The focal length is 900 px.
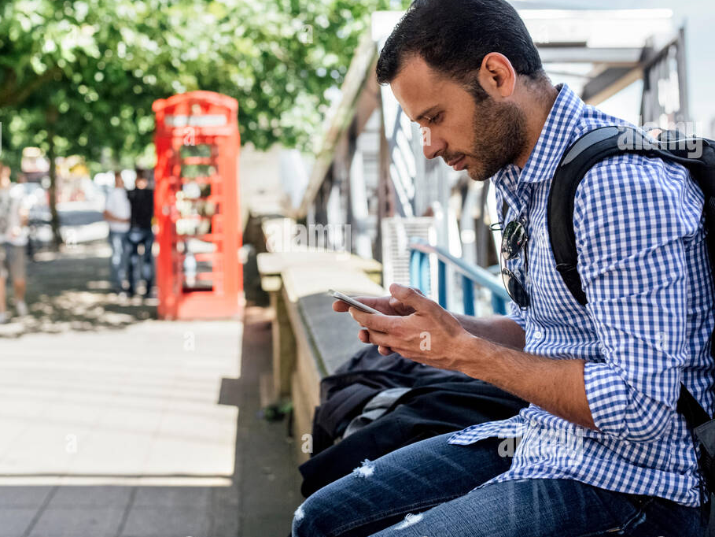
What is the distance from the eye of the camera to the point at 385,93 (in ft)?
23.4

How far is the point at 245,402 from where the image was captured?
6.73 meters

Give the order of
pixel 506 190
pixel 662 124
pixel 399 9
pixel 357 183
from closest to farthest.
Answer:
pixel 506 190 < pixel 662 124 < pixel 357 183 < pixel 399 9

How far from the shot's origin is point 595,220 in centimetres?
148

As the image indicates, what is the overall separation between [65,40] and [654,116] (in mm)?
5272

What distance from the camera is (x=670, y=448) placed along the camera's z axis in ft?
5.20

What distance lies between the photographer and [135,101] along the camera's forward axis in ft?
42.7

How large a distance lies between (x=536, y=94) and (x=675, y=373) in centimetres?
59

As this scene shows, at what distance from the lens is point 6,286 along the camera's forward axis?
15280mm

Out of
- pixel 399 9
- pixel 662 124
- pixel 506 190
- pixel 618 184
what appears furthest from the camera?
pixel 399 9

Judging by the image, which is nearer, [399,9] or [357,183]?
[357,183]

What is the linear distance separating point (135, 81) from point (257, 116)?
2167 mm

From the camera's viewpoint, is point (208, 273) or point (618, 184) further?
point (208, 273)

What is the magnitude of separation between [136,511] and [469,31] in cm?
347

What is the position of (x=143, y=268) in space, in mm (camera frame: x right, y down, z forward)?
(-3059, -6, 12695)

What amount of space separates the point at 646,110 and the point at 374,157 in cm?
767

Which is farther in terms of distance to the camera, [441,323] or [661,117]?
[661,117]

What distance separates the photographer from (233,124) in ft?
34.9

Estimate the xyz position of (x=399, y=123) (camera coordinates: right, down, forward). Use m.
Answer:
(0.33, -1.15, 7.17)

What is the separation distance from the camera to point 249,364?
26.8 feet

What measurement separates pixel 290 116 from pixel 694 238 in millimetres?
14099

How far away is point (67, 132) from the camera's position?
55.4 ft

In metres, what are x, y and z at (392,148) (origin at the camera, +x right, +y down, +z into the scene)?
(0.28, -0.96, 7.24)
